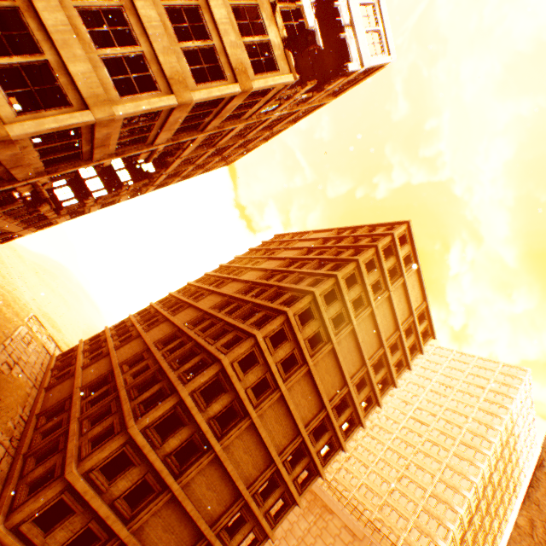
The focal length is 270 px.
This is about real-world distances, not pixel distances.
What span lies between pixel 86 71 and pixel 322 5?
599 inches

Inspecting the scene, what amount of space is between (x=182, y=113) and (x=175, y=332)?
19934 millimetres

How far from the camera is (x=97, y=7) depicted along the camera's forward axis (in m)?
8.98

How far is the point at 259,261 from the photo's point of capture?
126 feet

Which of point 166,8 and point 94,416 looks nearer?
point 166,8

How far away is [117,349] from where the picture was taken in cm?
2788

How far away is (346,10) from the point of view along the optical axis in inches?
599

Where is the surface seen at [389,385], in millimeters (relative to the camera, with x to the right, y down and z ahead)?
(12637, 12174, 29625)

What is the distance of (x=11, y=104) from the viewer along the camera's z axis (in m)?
8.01

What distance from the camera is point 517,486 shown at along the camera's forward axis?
61.7 meters

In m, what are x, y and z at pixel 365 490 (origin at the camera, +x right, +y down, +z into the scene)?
(17.58, 41.39, 51.84)

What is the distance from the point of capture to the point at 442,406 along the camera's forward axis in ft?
199

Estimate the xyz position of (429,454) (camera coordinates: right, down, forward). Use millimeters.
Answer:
(30536, 35361, 53250)

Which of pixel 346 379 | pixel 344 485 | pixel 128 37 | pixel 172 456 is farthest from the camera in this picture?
pixel 344 485

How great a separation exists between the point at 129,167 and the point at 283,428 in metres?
31.6

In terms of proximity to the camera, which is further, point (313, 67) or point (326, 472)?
point (326, 472)

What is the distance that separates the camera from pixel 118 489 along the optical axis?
50.2ft

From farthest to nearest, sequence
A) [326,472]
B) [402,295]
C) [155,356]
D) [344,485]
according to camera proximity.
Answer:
1. [326,472]
2. [344,485]
3. [402,295]
4. [155,356]

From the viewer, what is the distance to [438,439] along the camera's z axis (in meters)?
55.1

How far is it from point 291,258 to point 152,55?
25.1 m

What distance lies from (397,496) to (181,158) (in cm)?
6392

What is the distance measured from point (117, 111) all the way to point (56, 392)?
25.7m
